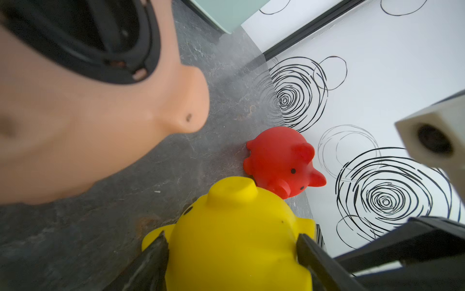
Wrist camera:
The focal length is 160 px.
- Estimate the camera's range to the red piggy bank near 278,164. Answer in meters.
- approximately 0.237 meters
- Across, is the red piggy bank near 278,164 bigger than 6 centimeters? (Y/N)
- Y
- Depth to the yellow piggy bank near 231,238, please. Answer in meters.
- approximately 0.083 meters
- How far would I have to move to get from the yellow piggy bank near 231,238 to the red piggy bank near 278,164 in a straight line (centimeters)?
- approximately 17.0 centimeters
